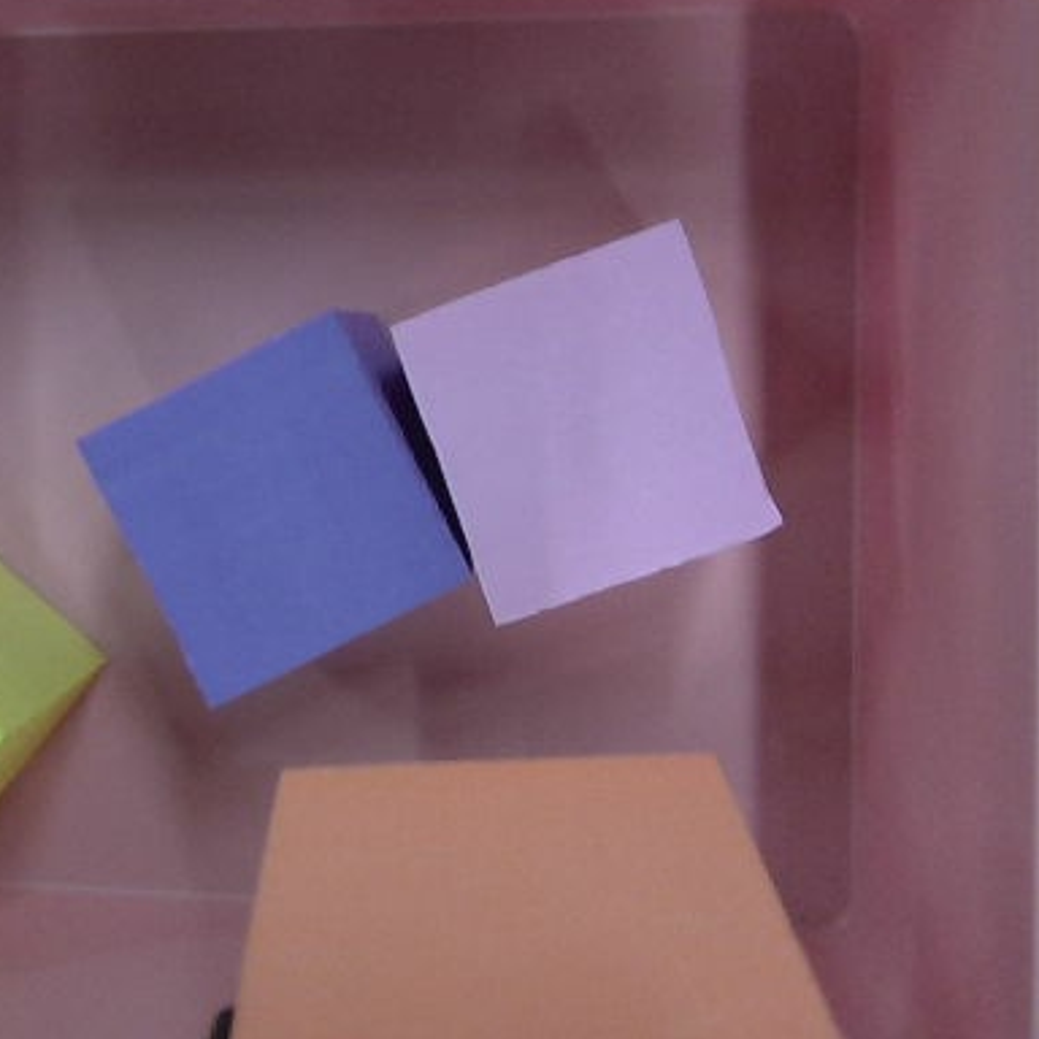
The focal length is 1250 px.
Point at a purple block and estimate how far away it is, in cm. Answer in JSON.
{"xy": [271, 499], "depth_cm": 25.4}
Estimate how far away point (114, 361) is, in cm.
32.1
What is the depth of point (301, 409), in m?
0.253
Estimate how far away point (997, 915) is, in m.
0.217
